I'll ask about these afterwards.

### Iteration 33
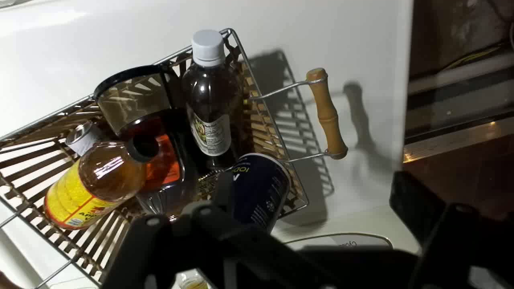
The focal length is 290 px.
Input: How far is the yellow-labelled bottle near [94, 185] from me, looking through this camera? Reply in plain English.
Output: I'd say 30.9 centimeters.
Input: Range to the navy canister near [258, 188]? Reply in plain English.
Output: Depth: 35.2 centimeters.
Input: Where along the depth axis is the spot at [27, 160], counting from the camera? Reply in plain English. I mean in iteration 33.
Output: I'd say 38.3 centimeters.
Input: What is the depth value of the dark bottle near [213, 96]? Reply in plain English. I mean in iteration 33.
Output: Looks like 30.2 centimeters.

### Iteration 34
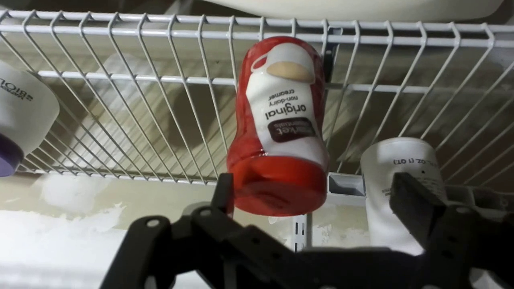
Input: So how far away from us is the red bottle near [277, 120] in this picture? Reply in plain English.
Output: About 18.6 centimeters from the camera.
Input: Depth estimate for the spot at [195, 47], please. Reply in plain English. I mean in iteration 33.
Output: Somewhere near 26.6 centimeters.
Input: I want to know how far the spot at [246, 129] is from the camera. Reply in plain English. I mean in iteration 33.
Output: Maybe 40.3 centimeters.

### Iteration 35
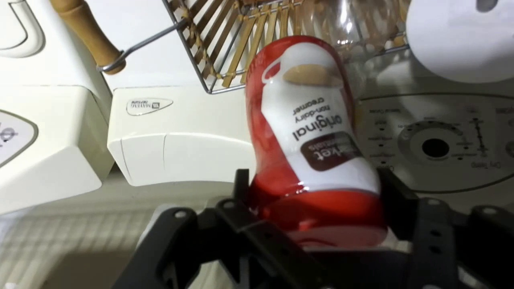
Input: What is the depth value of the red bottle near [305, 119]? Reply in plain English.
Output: The red bottle near [305, 119] sits about 14.7 centimeters away.
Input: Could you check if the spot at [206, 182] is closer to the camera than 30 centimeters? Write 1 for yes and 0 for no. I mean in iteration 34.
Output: 0
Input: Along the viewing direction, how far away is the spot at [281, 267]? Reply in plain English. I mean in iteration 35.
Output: Approximately 7.9 centimeters.
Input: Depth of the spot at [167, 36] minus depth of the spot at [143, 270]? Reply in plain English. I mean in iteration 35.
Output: It's 28.1 centimeters farther away.
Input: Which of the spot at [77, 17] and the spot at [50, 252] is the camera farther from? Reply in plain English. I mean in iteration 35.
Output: The spot at [50, 252] lies farther out.
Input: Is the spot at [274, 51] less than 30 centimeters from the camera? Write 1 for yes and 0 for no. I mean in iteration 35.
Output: 1
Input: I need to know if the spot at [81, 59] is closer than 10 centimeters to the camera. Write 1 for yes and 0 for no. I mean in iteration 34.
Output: 0
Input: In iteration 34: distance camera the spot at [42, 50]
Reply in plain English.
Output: Close to 26.9 centimeters.
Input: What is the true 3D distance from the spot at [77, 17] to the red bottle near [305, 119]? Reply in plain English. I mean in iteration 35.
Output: My estimate is 18.2 centimeters.
